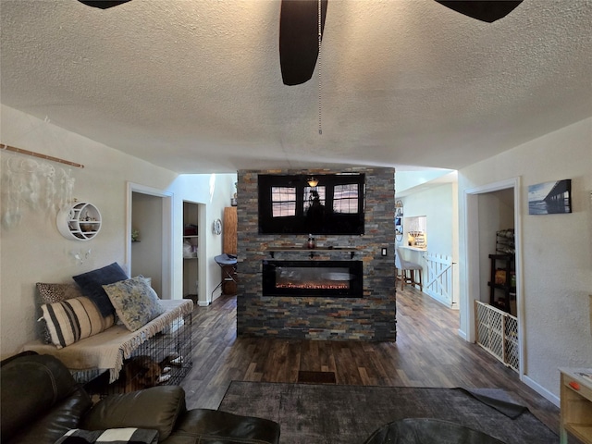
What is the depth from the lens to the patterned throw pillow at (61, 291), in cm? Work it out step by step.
Edge pixels: (37, 293), (81, 293)
Real size across the view ≈ 32.5 cm
Apparent size = 81 - 37 = 44 px
Focal length ≈ 250 px
Depth = focal length * real size / apparent size = 250 * 32.5 / 44 = 184.7 cm
